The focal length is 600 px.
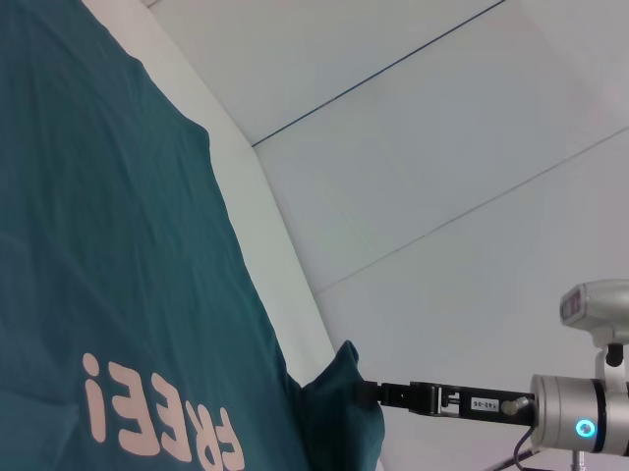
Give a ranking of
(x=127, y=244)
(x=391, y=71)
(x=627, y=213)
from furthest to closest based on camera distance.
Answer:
(x=391, y=71) > (x=627, y=213) > (x=127, y=244)

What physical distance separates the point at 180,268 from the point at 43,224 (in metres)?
0.18

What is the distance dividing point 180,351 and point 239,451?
8.8 cm

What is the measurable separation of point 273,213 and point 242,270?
446 mm

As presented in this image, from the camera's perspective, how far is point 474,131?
111.5cm

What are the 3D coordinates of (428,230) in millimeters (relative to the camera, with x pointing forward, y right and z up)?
(1069, 215, 17)

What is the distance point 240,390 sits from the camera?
514mm

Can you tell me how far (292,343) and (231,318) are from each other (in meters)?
0.19

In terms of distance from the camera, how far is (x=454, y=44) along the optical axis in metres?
1.20

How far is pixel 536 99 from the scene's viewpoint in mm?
1095

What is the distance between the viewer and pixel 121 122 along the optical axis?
57.4 cm

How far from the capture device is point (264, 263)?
0.85 meters

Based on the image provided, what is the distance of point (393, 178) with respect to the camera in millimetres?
1141

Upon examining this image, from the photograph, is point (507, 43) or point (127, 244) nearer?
point (127, 244)

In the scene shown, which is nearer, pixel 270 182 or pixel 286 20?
pixel 286 20

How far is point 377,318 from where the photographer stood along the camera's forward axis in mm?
1032

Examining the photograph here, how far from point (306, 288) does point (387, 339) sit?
0.17 meters

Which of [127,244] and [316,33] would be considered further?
[316,33]

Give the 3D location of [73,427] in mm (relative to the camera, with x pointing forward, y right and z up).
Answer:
(267, -104, -83)

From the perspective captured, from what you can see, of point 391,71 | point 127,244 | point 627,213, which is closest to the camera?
point 127,244

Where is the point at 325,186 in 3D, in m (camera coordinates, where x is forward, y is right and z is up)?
(1.191, 0.035, 0.106)

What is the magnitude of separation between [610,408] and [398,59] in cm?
88.9

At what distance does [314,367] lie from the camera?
811 millimetres
